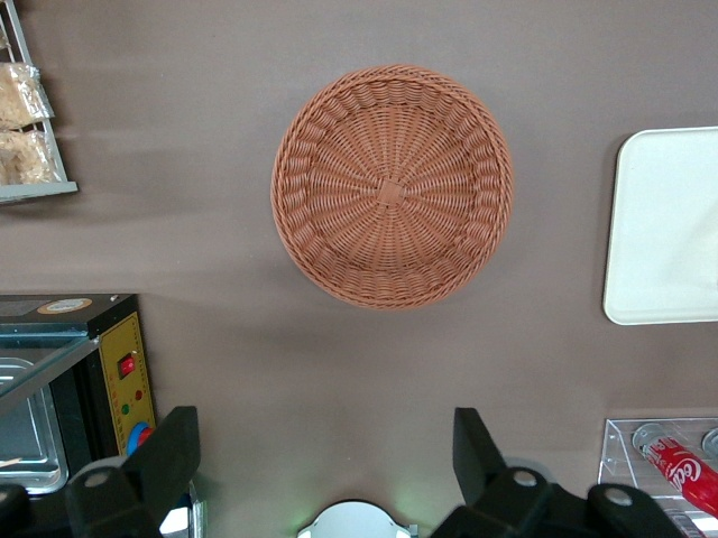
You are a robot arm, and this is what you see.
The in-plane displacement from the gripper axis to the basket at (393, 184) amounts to 2.2 inches to the right and 4.0 inches up.
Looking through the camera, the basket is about 22.2 inches away.
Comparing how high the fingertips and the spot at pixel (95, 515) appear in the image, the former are higher.
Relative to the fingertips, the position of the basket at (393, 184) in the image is higher.
